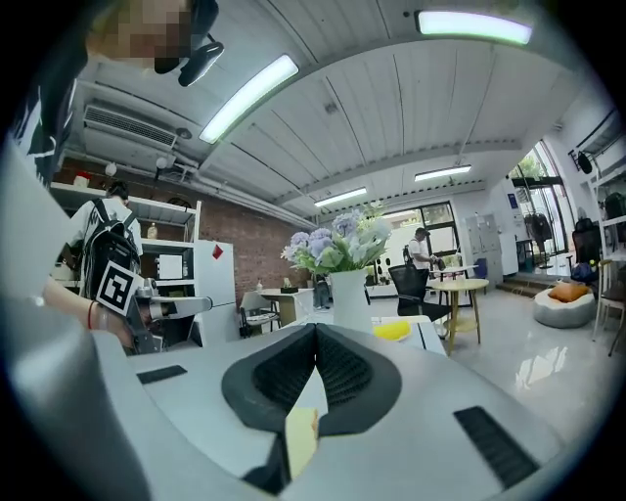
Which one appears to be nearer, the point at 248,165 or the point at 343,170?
the point at 248,165

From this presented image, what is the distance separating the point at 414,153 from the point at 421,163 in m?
0.26

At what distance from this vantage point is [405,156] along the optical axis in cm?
221.1

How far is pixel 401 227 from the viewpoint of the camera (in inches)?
160.59

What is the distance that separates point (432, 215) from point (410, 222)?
2.358ft

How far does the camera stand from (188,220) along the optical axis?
1.76 m

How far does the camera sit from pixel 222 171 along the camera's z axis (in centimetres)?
229.9

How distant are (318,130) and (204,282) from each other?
257.9 centimetres

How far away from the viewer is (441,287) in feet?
4.11

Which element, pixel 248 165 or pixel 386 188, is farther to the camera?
pixel 386 188

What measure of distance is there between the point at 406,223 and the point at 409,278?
301.5 centimetres

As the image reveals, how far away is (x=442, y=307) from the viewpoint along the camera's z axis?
1.38 meters

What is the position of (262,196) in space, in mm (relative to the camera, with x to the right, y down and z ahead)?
(-1324, -1391, 3431)

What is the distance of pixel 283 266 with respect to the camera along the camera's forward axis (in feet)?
12.94

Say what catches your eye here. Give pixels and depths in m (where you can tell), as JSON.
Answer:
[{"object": "white panelled ceiling", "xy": [391, 107]}, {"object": "round yellow table", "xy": [460, 288]}, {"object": "black office chair", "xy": [404, 286], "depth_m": 1.605}, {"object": "white cabinet", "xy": [212, 284], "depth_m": 1.698}]

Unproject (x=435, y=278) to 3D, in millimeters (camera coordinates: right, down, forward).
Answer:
(3342, 736, 3422)

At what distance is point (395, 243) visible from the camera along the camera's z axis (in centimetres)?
417.7

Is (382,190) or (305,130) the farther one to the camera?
(382,190)
